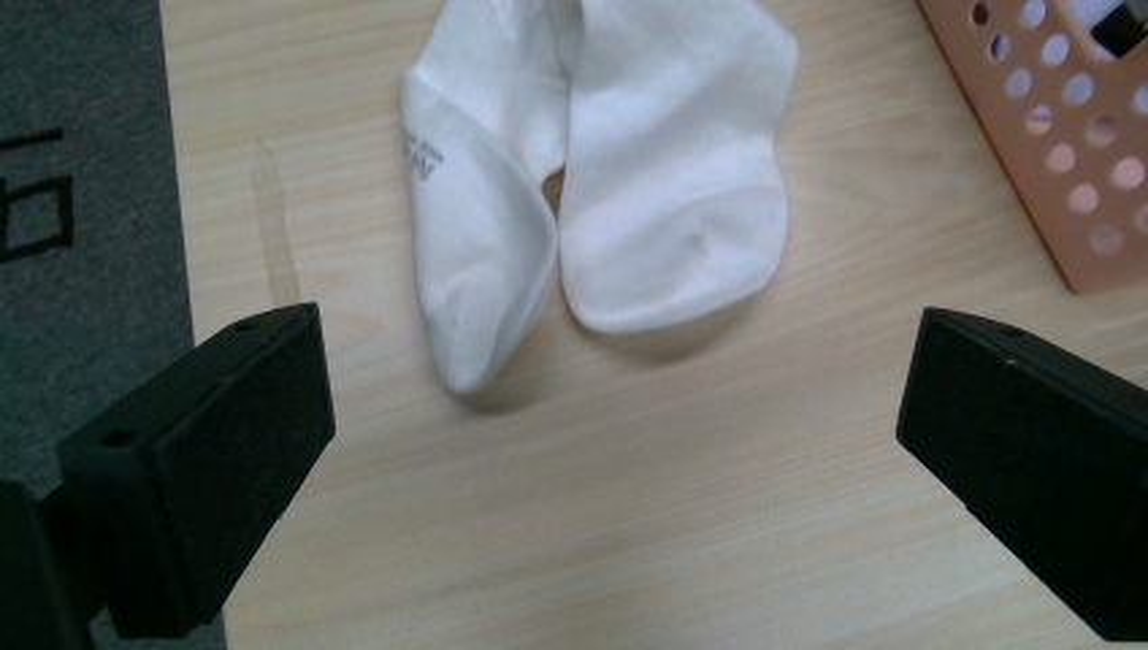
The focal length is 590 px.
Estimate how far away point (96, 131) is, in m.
0.94
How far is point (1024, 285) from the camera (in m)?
0.20
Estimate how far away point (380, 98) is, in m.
0.22
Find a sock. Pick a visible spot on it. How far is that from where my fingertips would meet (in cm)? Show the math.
Where the fingertips would meet: pixel (626, 335), depth ≈ 11.2 cm
Sock: pixel (675, 204), depth ≈ 21.1 cm
Ahead = object depth − fingertip depth = 21.1 − 11.2 = 9.9 cm
Right of the fingertips ≈ 2.7 cm
Down from the fingertips ≈ -4.5 cm
Straight-line distance = √(ahead² + right² + down²) = √(9.9² + 2.7² + (-4.5)²) = 11.2 cm
